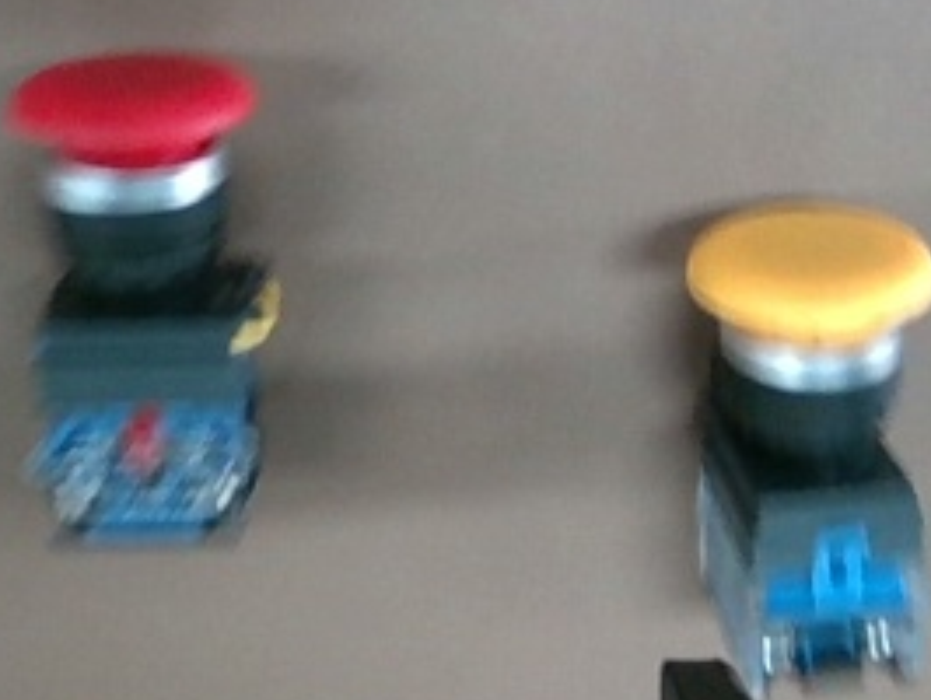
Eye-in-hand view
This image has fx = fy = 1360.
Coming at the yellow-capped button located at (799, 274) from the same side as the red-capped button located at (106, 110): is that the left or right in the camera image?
left
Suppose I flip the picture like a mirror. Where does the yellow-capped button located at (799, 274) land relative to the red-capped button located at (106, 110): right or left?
left
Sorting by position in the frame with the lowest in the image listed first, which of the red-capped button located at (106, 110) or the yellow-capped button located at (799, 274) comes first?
the yellow-capped button
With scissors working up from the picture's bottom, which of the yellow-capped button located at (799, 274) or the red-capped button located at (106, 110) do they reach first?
the yellow-capped button
